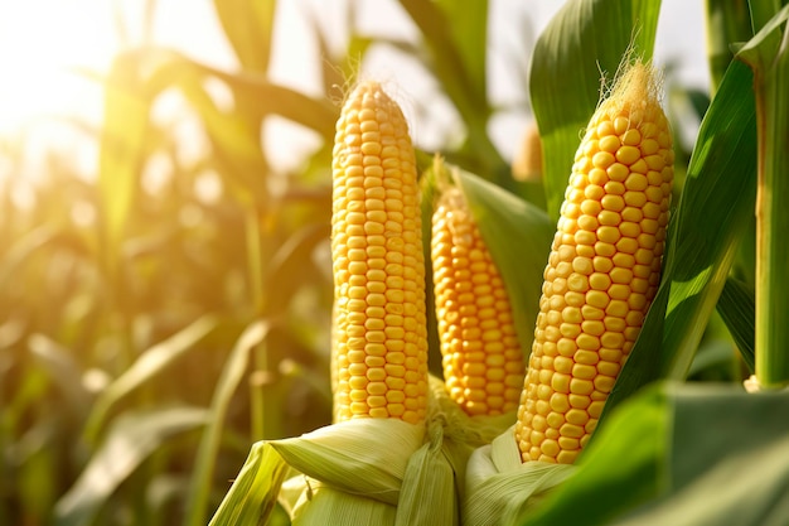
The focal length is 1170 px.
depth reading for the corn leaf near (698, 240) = 52 cm.
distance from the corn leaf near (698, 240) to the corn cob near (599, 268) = 5 cm.
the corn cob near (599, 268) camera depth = 53 cm.
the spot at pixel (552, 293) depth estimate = 54 cm.
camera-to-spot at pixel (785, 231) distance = 50 cm.
